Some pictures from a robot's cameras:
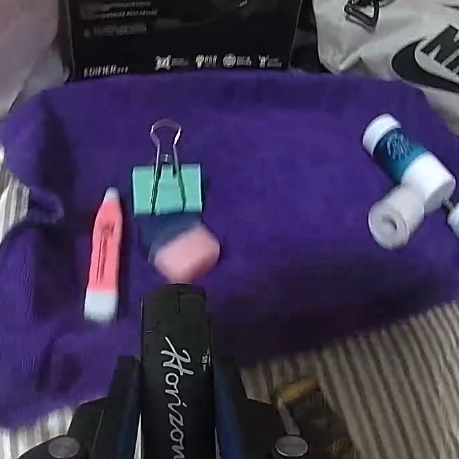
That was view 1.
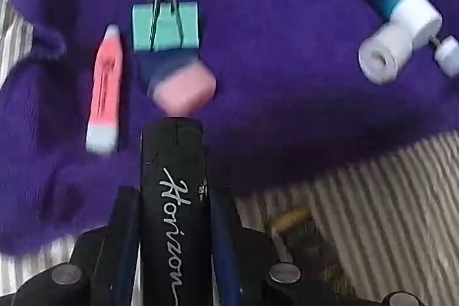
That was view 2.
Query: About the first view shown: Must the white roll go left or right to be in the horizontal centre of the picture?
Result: left
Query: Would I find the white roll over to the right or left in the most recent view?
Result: right
